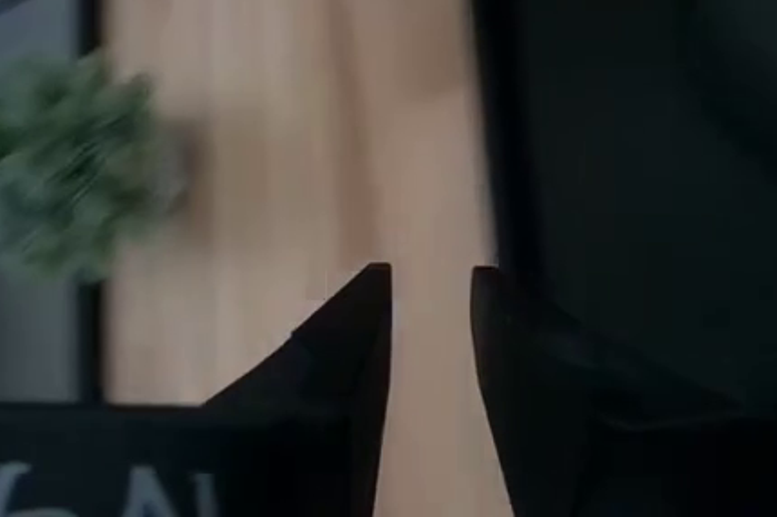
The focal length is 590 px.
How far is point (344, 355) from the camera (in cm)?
6.9
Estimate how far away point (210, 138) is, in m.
0.441
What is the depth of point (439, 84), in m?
0.340
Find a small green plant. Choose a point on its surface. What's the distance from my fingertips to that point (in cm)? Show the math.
Where the fingertips would meet: pixel (441, 299), depth ≈ 11.0 cm
Small green plant: pixel (60, 140), depth ≈ 34.1 cm
Forward = object depth - fingertip depth = 34.1 - 11.0 = 23.1 cm
Right of the fingertips ≈ -20.1 cm
Down from the fingertips ≈ -5.3 cm
Distance = sqrt(forward^2 + right^2 + down^2) = sqrt(23.1^2 + (-20.1)^2 + (-5.3)^2) = 31.1 cm
